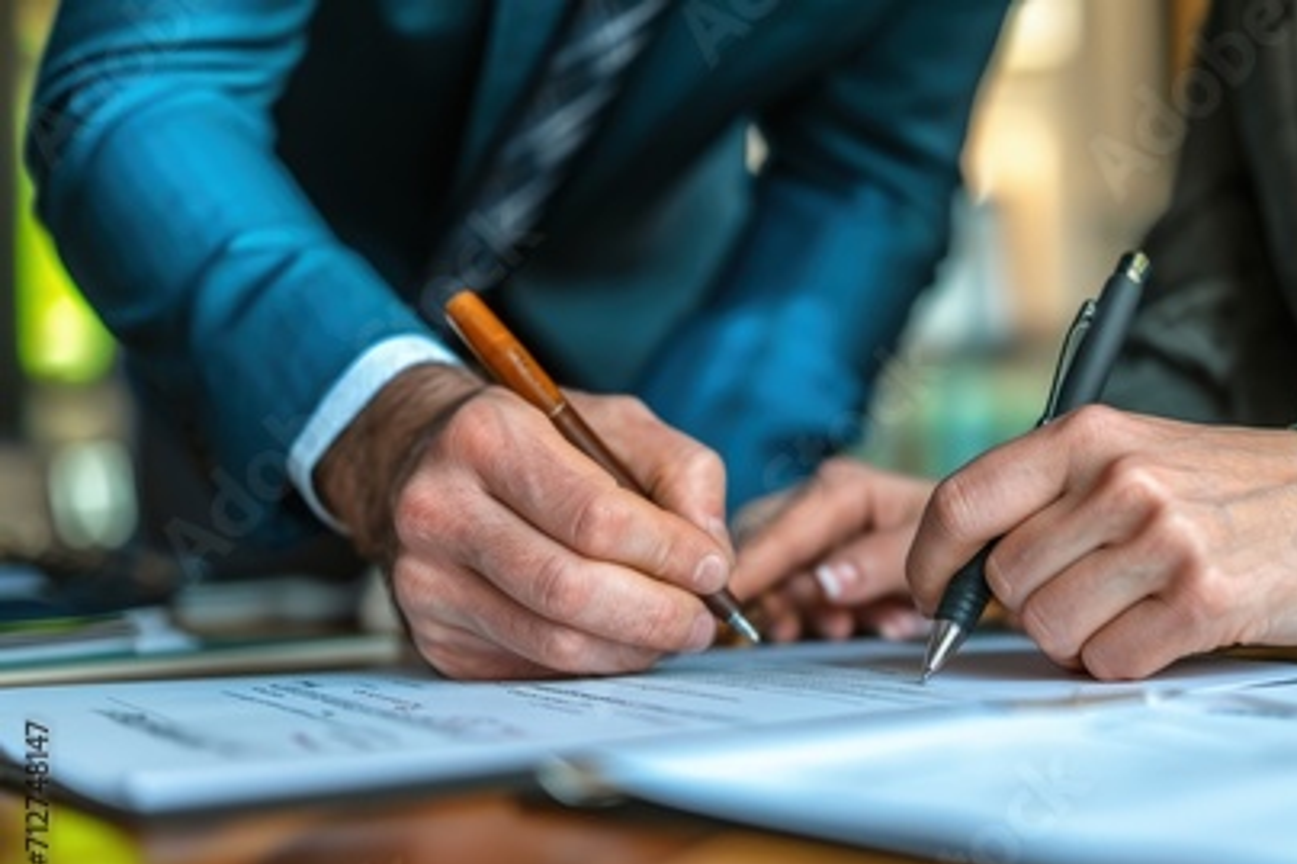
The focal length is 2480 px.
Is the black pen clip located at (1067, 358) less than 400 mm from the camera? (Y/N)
N
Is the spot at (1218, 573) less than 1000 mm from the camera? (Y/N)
Y
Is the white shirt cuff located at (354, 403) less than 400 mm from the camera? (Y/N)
N
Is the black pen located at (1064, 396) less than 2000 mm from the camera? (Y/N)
Y
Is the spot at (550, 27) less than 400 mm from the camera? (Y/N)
N
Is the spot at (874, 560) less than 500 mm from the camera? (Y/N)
N
